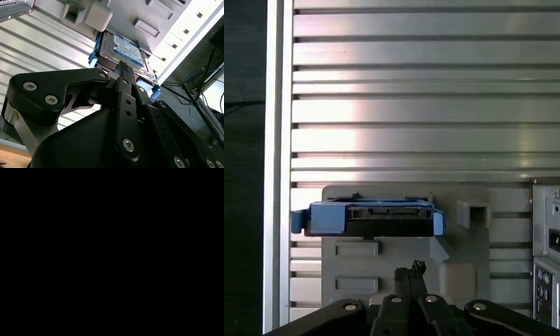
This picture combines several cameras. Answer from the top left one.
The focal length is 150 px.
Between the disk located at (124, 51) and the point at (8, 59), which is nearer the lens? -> disk located at (124, 51)
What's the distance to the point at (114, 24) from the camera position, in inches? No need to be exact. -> 12
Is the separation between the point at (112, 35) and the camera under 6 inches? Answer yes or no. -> No.
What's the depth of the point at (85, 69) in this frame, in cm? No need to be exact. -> 11
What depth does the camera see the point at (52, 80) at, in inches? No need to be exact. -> 3
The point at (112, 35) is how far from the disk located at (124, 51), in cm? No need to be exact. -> 6
